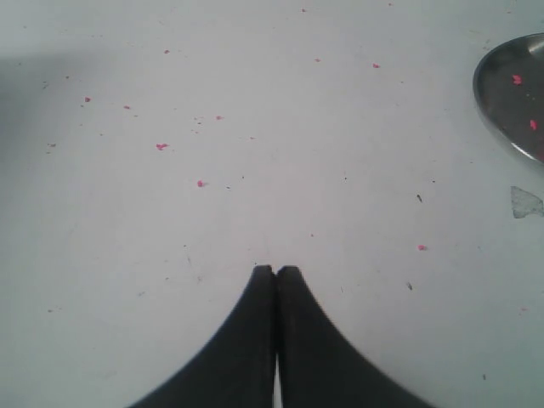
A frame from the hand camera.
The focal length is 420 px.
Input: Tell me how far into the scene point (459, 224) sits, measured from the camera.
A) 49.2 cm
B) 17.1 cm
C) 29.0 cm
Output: C)
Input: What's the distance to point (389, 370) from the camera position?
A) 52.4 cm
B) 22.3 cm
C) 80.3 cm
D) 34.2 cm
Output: B)
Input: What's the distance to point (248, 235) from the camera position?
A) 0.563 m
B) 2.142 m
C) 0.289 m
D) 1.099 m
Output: C)
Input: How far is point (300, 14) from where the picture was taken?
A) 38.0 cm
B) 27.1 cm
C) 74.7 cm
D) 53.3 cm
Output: D)
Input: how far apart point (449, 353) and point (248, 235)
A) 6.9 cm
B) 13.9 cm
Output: B)
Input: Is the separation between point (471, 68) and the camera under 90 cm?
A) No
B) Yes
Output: B)
